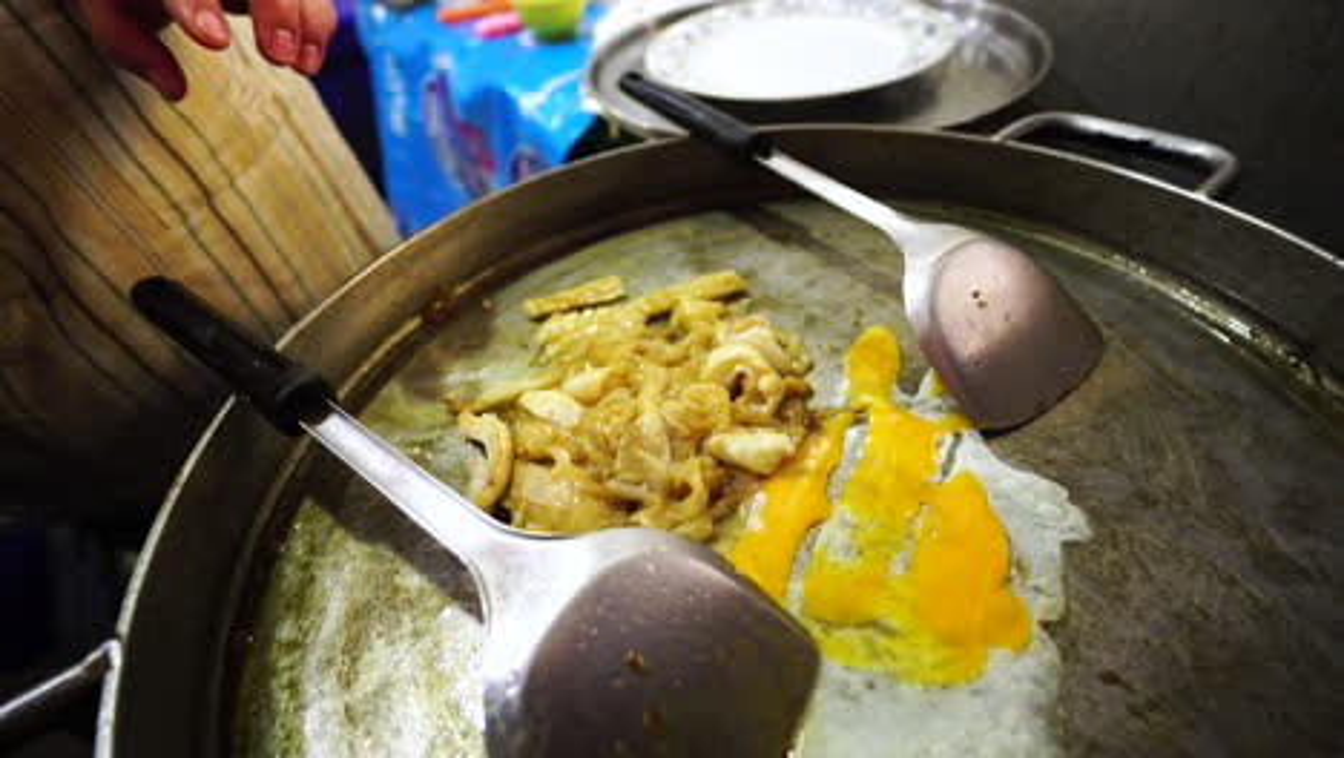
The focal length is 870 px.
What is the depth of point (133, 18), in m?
0.42
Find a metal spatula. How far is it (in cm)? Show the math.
Location: (943, 285)
Edge pixels: (633, 73), (1075, 383)
Span in pixels = sqrt((1075 - 633)**2 + (383 - 73)**2) = 540 px
Physical span ~ 26.6 cm
Depth = focal length * physical span / span in pixels = 870 * 26.6 / 540 = 42.9 cm
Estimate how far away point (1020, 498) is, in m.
0.39
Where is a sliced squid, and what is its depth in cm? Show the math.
Location: (489, 460)
Edge pixels: (483, 414), (492, 506)
Span in pixels = sqrt((492 - 483)**2 + (506 - 414)**2) = 92 px
Physical span ~ 4.4 cm
Depth = focal length * physical span / span in pixels = 870 * 4.4 / 92 = 41.6 cm
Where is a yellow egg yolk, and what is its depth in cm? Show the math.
Location: (888, 541)
Edge pixels: (845, 360), (952, 681)
Span in pixels = sqrt((952 - 845)**2 + (681 - 360)**2) = 338 px
Physical span ~ 14.7 cm
Depth = focal length * physical span / span in pixels = 870 * 14.7 / 338 = 37.8 cm
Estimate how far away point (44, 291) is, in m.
0.42
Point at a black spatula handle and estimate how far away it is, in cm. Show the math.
Location: (236, 354)
Edge pixels: (136, 282), (325, 414)
Span in pixels = sqrt((325 - 136)**2 + (414 - 282)**2) = 231 px
Physical span ~ 10.1 cm
Depth = focal length * physical span / span in pixels = 870 * 10.1 / 231 = 38.0 cm
